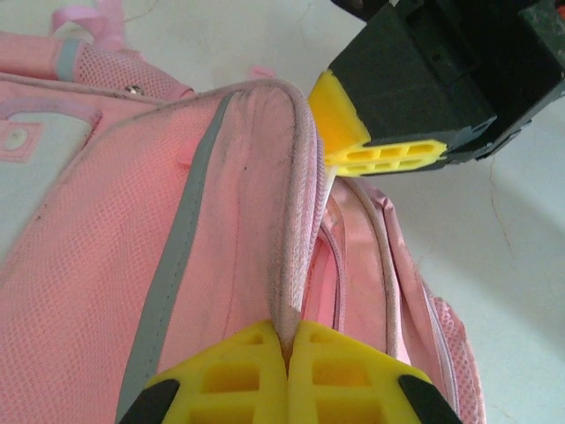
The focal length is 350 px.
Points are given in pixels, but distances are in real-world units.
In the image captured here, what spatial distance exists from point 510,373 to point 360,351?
0.935 ft

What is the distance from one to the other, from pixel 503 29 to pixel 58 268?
19.6cm

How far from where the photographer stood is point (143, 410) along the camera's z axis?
0.06 metres

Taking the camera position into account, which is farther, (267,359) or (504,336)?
(504,336)

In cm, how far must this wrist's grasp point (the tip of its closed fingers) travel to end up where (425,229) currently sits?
26.3

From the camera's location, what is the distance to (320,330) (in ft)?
0.27

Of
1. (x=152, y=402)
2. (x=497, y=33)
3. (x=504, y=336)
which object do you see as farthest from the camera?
(x=504, y=336)

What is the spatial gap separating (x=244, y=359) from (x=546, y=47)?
0.394ft

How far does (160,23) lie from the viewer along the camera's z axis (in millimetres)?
368

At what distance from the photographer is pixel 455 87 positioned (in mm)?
127

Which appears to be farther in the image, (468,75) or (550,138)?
(550,138)

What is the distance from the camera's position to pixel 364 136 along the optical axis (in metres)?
0.13

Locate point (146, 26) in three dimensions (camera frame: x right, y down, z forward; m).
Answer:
(-0.143, -0.194, 0.362)

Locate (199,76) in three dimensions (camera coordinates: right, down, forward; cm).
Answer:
(-8.4, -13.5, 34.6)

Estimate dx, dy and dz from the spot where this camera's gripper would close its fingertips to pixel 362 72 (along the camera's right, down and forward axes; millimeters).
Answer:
(28, -87, 37)

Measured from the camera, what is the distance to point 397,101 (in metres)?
0.13

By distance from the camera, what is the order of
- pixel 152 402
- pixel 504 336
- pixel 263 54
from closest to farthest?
pixel 152 402
pixel 504 336
pixel 263 54

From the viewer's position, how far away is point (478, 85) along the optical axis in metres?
0.13

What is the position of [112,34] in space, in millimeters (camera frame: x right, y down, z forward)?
(-169, -176, 341)

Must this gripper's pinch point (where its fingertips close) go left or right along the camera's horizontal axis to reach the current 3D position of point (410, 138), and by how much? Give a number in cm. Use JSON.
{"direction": "right", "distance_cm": 4.4}

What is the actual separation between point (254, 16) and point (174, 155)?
0.985 ft

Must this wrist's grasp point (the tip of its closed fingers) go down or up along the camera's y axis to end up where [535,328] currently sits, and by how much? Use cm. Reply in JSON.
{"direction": "down", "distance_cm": 6.7}

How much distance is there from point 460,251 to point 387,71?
0.24m

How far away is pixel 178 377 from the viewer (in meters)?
0.07

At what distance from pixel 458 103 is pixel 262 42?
310 mm

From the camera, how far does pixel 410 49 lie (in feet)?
0.42

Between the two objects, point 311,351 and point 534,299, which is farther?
point 534,299
